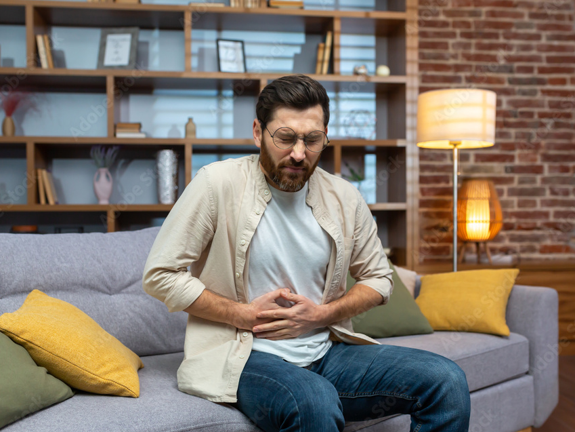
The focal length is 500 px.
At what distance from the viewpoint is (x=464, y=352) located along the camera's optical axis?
178 cm

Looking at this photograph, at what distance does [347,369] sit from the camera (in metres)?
1.29

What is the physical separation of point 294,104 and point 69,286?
94cm

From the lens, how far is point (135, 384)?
1.28 m

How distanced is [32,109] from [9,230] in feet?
2.47

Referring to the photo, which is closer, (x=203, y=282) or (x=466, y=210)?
(x=203, y=282)

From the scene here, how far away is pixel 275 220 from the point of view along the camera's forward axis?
1352mm

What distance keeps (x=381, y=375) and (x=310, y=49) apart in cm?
258

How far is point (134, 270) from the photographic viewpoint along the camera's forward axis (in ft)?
5.70

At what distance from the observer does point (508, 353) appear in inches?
75.2

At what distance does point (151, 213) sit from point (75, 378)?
2023 mm

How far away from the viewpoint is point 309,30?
330cm

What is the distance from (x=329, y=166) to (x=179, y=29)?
4.27 feet

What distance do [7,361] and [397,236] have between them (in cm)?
255

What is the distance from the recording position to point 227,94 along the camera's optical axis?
326 cm

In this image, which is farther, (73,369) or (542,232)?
(542,232)

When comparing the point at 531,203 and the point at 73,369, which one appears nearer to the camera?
the point at 73,369

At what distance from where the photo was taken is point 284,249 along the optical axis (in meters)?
1.34

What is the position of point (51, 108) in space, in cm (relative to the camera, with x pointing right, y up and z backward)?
(-147, 67, -312)

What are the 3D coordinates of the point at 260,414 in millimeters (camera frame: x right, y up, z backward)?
(-62, -457, -1157)

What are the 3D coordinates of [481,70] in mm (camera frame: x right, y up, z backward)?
(1367, 1019, -3525)
